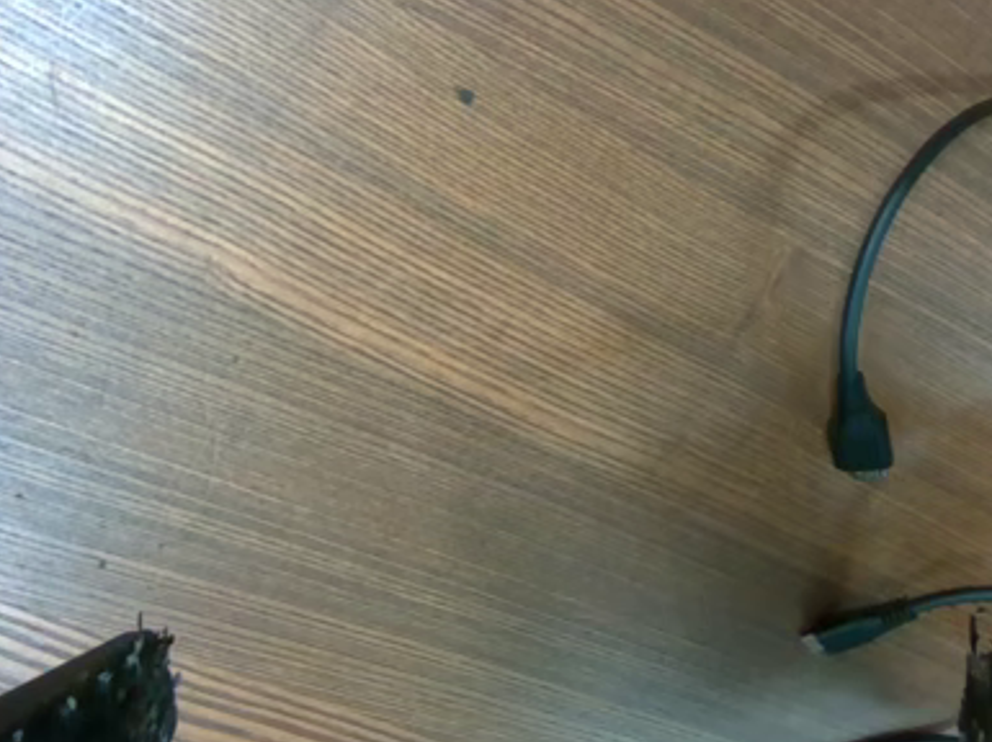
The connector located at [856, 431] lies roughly 0.240m from the fingertips.
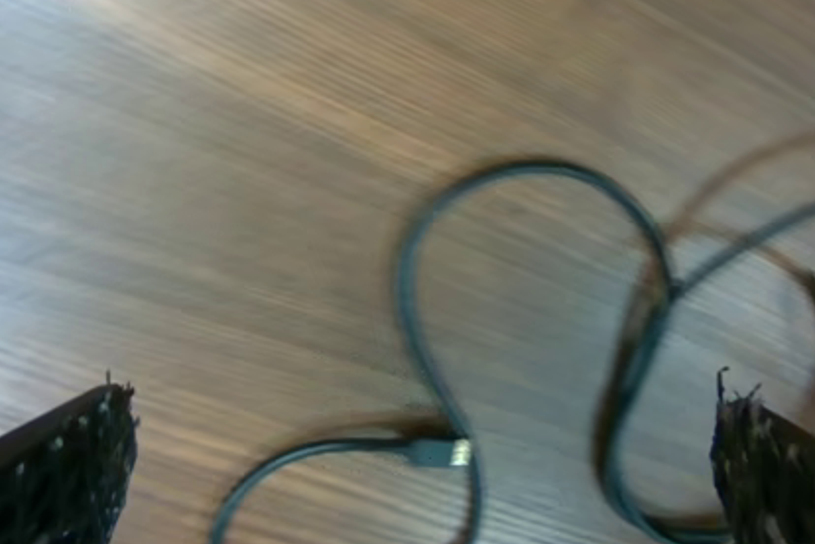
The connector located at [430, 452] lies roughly 0.205m from the fingertips.
